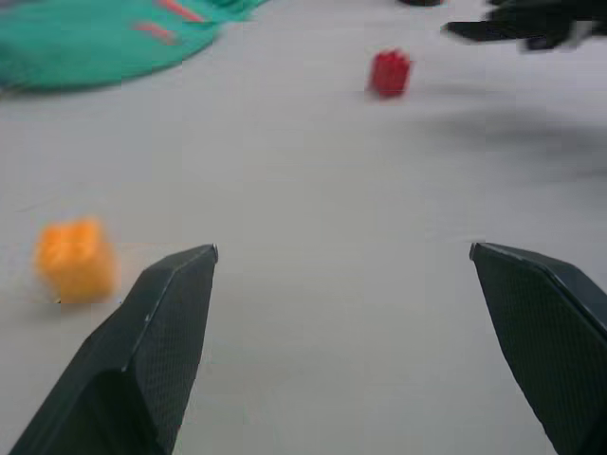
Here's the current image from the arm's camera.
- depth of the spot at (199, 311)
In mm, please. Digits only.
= 86
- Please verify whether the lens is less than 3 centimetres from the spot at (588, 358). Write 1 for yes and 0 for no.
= 0
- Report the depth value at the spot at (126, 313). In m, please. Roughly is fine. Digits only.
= 0.06
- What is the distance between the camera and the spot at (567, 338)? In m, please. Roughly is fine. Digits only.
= 0.07
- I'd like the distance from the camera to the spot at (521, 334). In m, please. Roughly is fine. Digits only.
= 0.08
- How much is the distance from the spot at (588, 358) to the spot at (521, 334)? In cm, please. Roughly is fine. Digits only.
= 2
